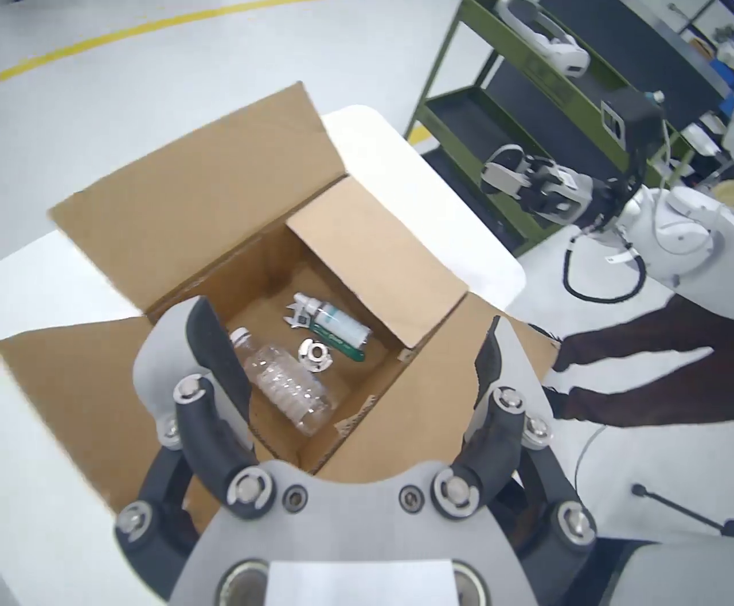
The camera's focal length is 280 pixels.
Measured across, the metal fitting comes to 5.8 centimetres.
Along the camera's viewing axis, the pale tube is 44.3 centimetres out.
